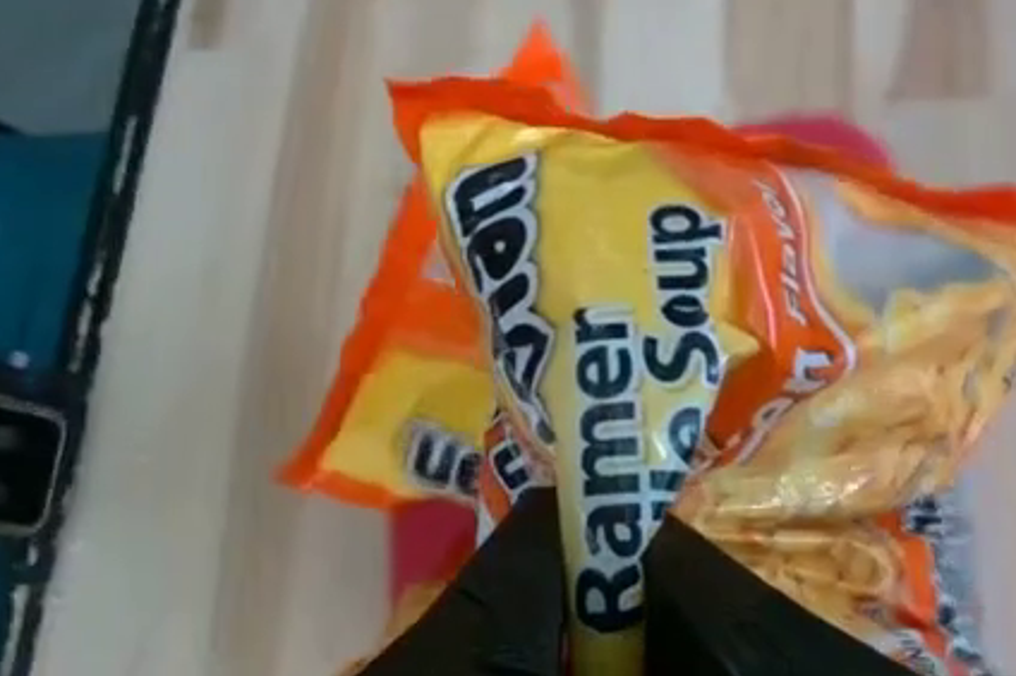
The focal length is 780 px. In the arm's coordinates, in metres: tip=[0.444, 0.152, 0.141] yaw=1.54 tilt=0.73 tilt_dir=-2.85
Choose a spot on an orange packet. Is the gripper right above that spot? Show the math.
Orange packet: at (724, 427)
Where the gripper would land: (602, 530)
Gap right in the picture ~ 0.018 m
Gap up in the picture ~ 0.012 m
Picture right, in the arm's axes = (cos(yaw), sin(yaw)) = (cos(1.54), sin(1.54)) = (0.031, 1.000)
Picture up, in the arm's axes = (-sin(yaw), cos(yaw)) = (-1.000, 0.031)
Move = gap right * picture right + gap up * picture up = 0.018 * (0.031, 1.000) + 0.012 * (-1.000, 0.031) = (-0.011, 0.018) m
Goal = tip + move = (0.444, 0.152) + (-0.011, 0.018) = (0.433, 0.170) m
Length of the move = sqrt((-0.011)**2 + 0.018**2) = 0.021 m
Lined up (within 0.02 m)? 0.021 >= 0.02, so no
